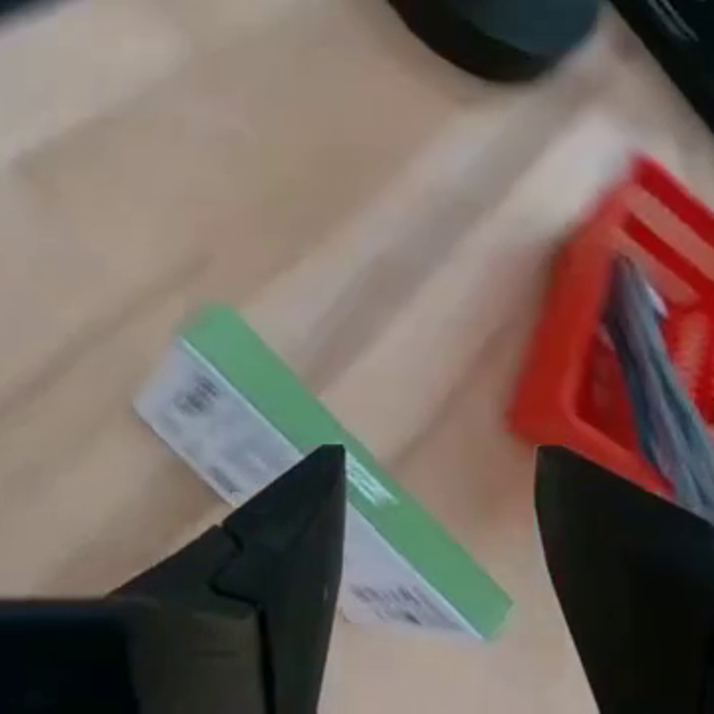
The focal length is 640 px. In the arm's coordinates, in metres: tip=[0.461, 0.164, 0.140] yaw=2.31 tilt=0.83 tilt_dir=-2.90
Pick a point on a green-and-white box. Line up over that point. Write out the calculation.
Green-and-white box: at (260, 433)
Where the gripper would land: (219, 534)
Offset right in the picture ≈ -0.010 m (as if seen from straight overhead; perspective puts the point's pixel right of the landing spot)
Offset up in the picture ≈ 0.020 m
Picture right, in the arm's axes = (cos(yaw), sin(yaw)) = (cos(2.31), sin(2.31)) = (-0.674, 0.739)
Picture up, in the arm's axes = (-sin(yaw), cos(yaw)) = (-0.739, -0.674)
Move = offset right × picture right + offset up × picture up = -0.010 × (-0.674, 0.739) + 0.020 × (-0.739, -0.674) = (-0.008, -0.021) m
Target = tip + move = (0.461, 0.164) + (-0.008, -0.021) = (0.453, 0.143) m
Distance to move = √((-0.008)² + (-0.021)²) = 0.022 m
Lined up before the move (within 0.02 m)? 0.022 ≥ 0.02, so no
